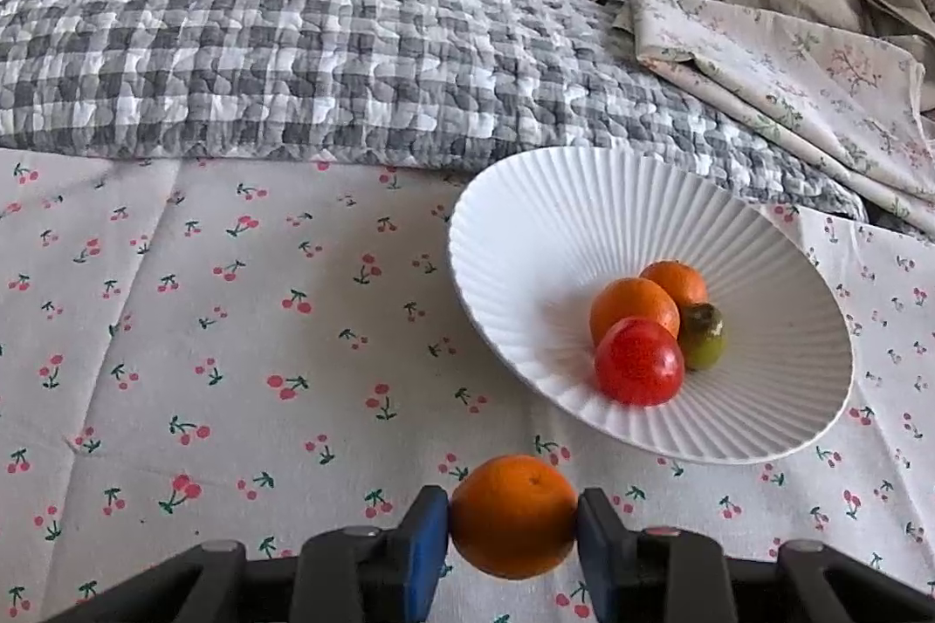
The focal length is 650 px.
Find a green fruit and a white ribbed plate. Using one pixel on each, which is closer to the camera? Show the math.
Green fruit: at (700, 335), depth: about 29.4 cm
White ribbed plate: at (548, 225), depth: about 34.0 cm
Comparison: 29.4 < 34.0
Closer: green fruit
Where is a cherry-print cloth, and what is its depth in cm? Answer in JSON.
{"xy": [84, 332], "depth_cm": 25.2}
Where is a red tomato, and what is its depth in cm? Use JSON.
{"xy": [635, 362], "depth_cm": 25.5}
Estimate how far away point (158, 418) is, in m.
0.237
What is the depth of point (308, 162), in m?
0.351
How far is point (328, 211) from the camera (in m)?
0.337
